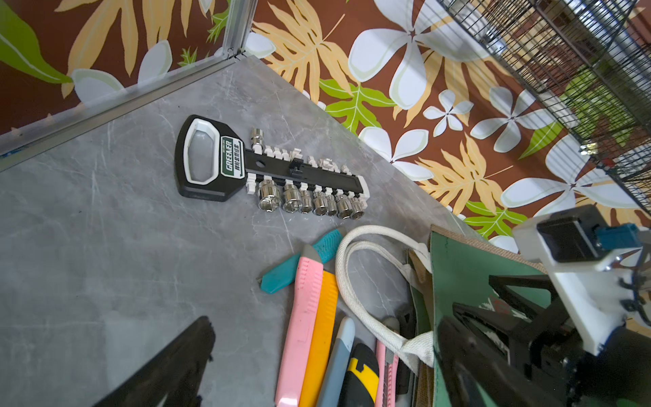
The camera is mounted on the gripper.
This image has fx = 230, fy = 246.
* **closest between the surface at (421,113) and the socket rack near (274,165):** the socket rack near (274,165)
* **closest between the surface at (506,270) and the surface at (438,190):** the surface at (506,270)
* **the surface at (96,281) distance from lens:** 197 mm
